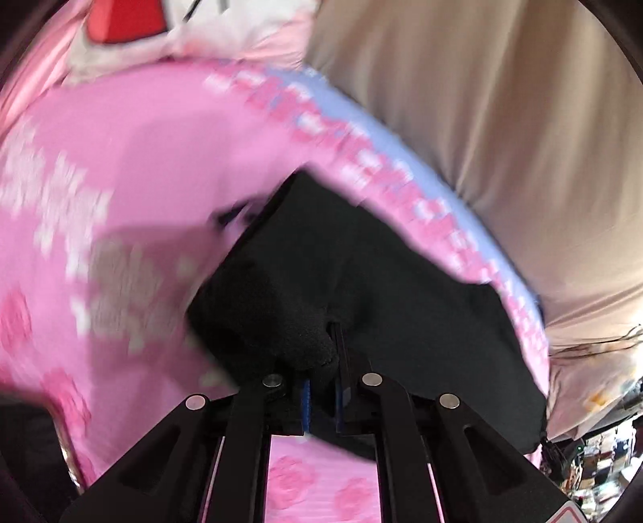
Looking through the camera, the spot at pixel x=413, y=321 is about 19.5 centimeters away.
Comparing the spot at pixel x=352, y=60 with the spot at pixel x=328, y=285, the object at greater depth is the spot at pixel x=352, y=60.
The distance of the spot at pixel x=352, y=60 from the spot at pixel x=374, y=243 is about 33.9 centimeters.
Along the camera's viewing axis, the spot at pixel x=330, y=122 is 28.7 centimeters out.
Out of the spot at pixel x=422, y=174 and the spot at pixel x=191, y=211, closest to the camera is the spot at pixel x=191, y=211.
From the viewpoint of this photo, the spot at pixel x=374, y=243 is 20.7 centimeters away.
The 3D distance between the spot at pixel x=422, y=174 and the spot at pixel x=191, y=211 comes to 37.3 centimeters.
